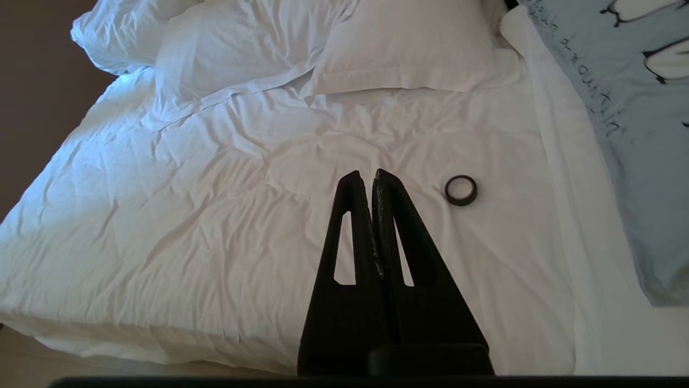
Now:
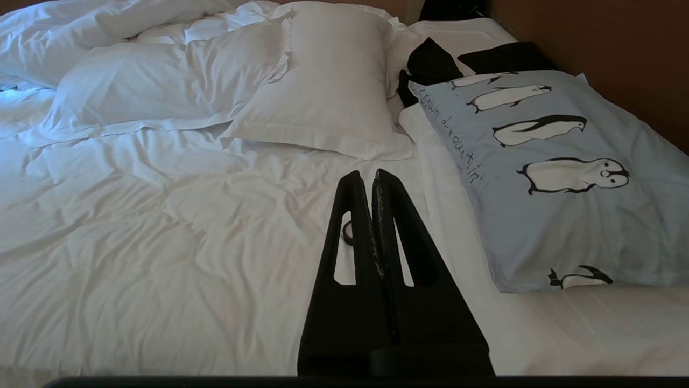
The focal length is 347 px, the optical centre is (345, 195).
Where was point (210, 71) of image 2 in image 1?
[279, 20]
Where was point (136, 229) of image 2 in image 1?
[250, 207]
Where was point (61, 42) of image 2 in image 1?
[144, 21]
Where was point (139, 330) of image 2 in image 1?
[272, 305]
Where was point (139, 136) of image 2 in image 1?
[230, 103]
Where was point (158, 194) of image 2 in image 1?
[260, 166]
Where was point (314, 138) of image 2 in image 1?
[400, 77]
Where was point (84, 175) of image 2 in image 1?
[197, 155]
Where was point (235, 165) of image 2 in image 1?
[323, 122]
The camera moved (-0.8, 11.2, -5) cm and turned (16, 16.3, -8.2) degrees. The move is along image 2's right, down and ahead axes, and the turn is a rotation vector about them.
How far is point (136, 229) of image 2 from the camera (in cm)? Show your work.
Match in image 1: (250, 207)
Lens distortion: small
Corrected for the turn = (250, 207) rotated by (-16, -16.3, 8.2) degrees = (114, 292)
Shift in y = 292 − 229 = 63 px
Pixels from centre = 292 − 195 = 97 px
Depth = (focal length × move down − pixels from centre × move ahead) / shift = (347 × 11.2 − 97 × (-5)) / 63 = (3886.4 − (-485)) / 63 = 4371.4 / 63 = 69.4 cm
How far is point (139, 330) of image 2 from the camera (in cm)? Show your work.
Match in image 1: (272, 305)
Lens distortion: small
Corrected for the turn = (272, 305) rotated by (-16, -16.3, 8.2) degrees = (109, 425)
Shift in y = 425 − 330 = 95 px
Pixels from centre = 425 − 195 = 230 px
Depth = (focal length × move down − pixels from centre × move ahead) / shift = (347 × 11.2 − 230 × (-5)) / 95 = (3886.4 − (-1150)) / 95 = 5036.4 / 95 = 53.0 cm
